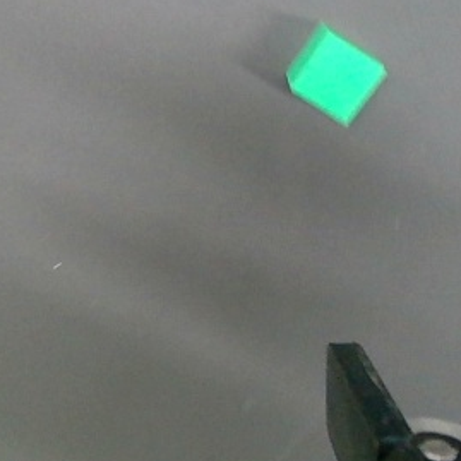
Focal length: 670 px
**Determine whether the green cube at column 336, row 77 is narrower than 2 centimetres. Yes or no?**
No.

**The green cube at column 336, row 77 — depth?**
It's roughly 33.8 centimetres from the lens.

